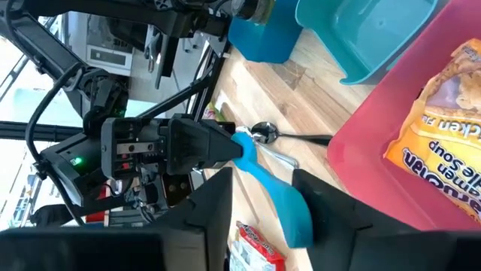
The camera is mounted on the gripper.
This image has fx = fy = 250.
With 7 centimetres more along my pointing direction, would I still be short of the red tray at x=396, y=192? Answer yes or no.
Yes.

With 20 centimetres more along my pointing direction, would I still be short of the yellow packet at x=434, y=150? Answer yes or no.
No.

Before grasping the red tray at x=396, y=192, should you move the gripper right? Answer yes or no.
Yes.

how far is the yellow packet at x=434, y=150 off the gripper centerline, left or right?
13.8 centimetres right to line up with the yellow packet at x=434, y=150.

